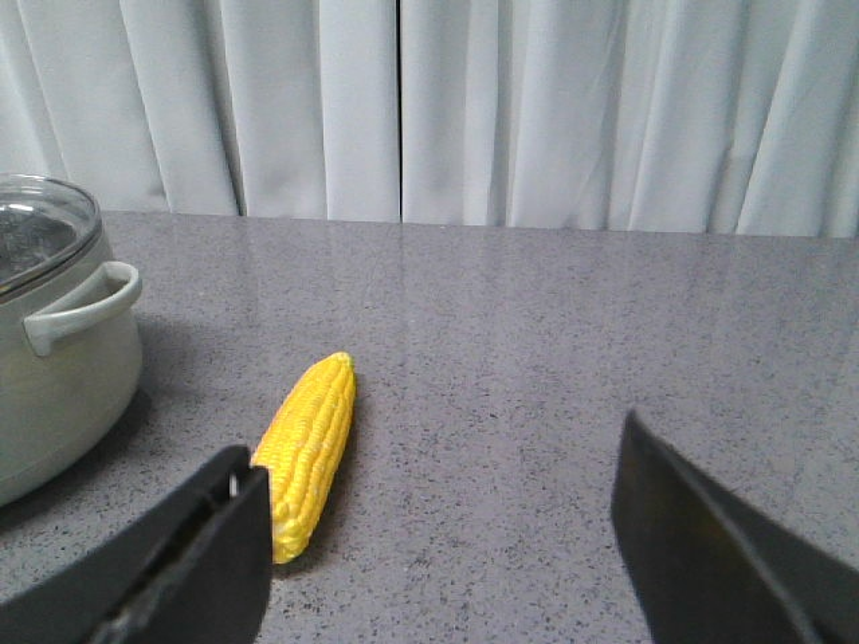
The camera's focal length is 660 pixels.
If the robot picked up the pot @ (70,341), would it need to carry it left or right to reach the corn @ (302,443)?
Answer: Right.
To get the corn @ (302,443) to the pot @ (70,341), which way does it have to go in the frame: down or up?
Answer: Up.
